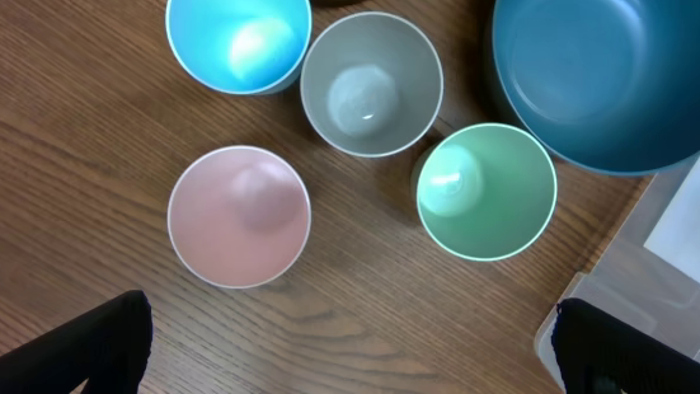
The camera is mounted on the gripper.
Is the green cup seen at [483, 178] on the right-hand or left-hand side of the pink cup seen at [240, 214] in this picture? Right
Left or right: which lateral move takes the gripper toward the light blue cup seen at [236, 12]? Left
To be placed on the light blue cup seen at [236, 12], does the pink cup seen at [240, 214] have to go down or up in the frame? Up
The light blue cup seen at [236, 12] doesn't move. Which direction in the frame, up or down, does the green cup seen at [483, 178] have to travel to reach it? Up
